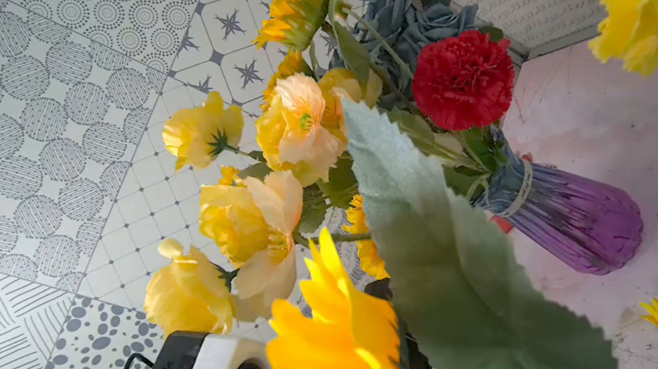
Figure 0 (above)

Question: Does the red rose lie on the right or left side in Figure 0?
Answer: right

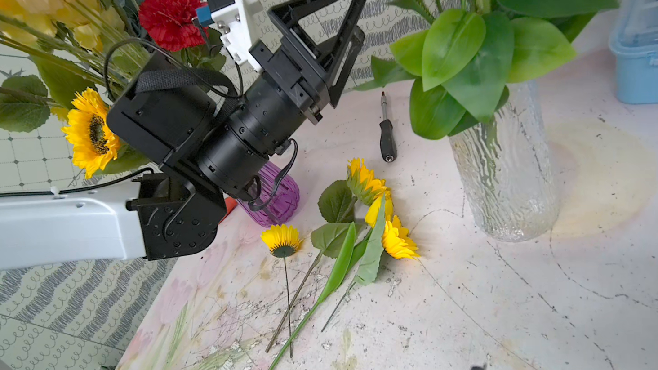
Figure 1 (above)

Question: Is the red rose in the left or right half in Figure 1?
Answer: left

